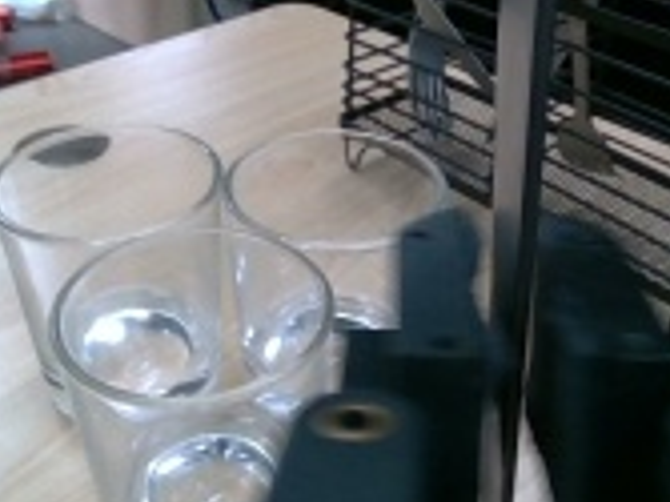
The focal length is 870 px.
Is point column 339, row 499 or point column 254, row 170 the nearer one?
Point column 339, row 499
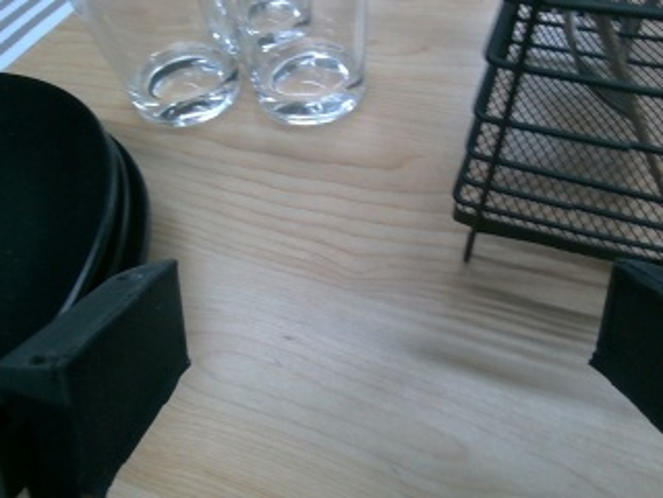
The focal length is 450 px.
Is point column 71, row 225 or point column 429, row 164 the nearer one?
Point column 71, row 225
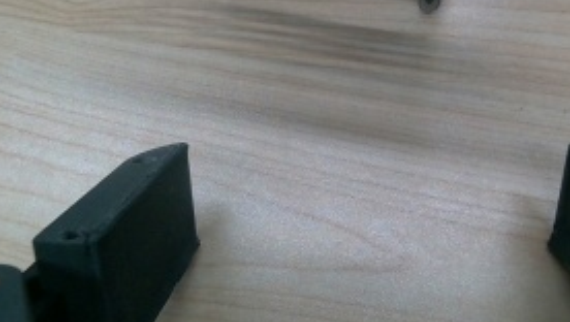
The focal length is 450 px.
Is point column 191, row 71 or point column 329, row 207 the nearer one?
Point column 329, row 207
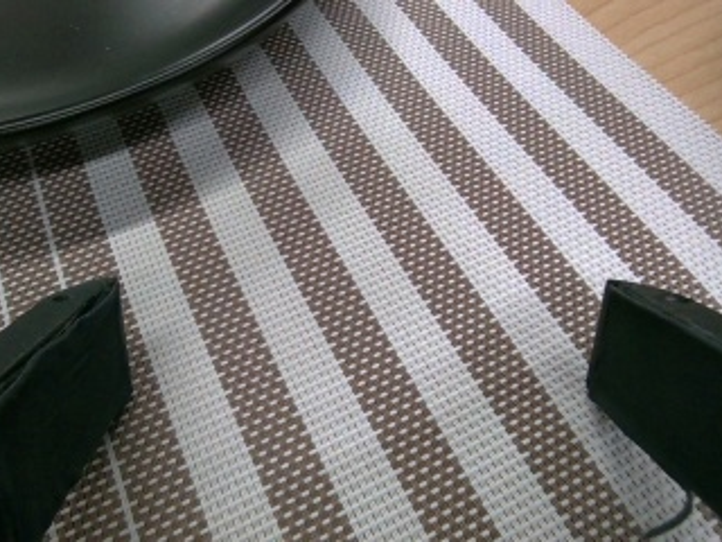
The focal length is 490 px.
Is point column 617, row 193 or point column 73, row 425 the nearer one?
Point column 73, row 425
